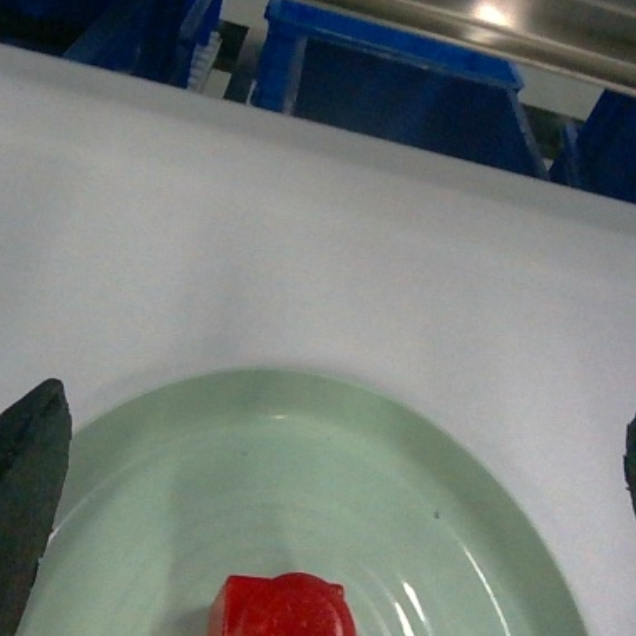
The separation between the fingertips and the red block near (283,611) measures 72 mm.
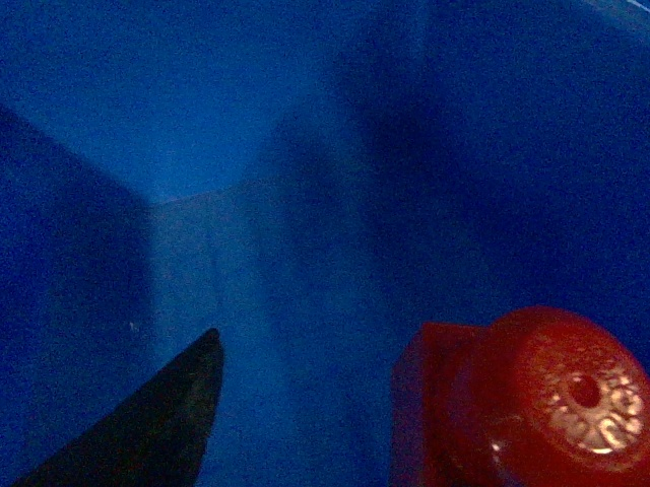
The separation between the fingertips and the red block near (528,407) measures 41 mm.
